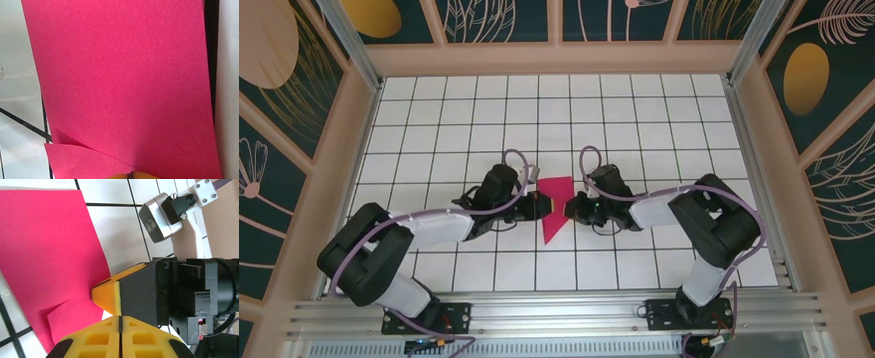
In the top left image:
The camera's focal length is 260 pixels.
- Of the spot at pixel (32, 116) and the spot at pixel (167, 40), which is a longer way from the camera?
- The spot at pixel (32, 116).
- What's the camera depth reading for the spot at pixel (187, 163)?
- 7.6 cm.
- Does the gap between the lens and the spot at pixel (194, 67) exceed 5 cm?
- Yep.
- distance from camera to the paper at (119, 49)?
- 8.8 cm.
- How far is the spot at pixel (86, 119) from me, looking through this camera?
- 11.2 cm.
